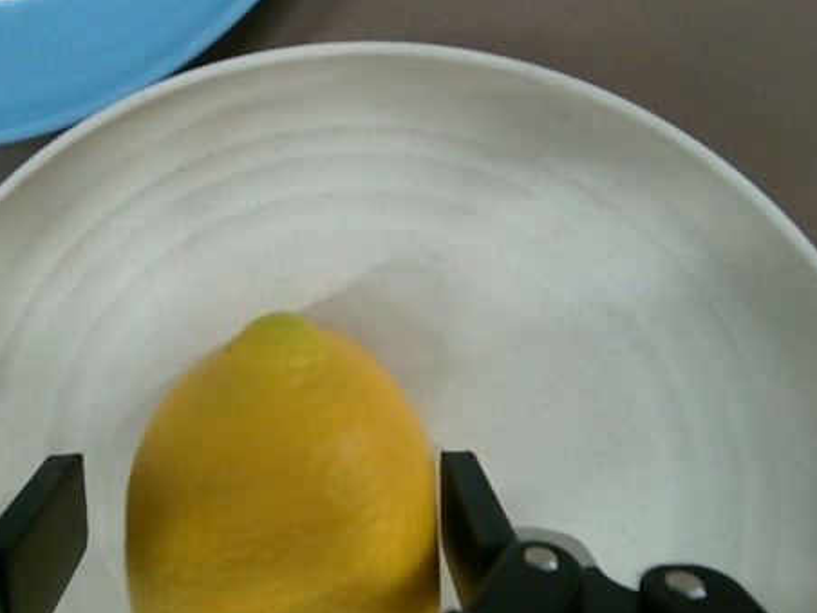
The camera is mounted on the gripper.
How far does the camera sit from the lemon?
4.8 inches

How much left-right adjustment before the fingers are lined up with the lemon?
0.2 inches to the right

